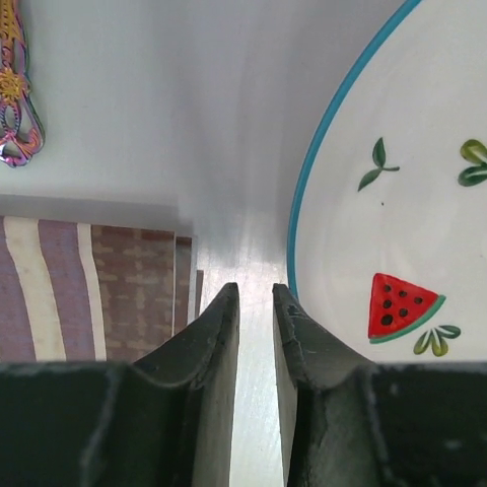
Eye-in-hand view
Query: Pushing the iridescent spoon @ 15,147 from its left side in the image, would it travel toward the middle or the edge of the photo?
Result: the middle
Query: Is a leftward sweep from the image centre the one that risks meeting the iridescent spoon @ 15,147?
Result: yes
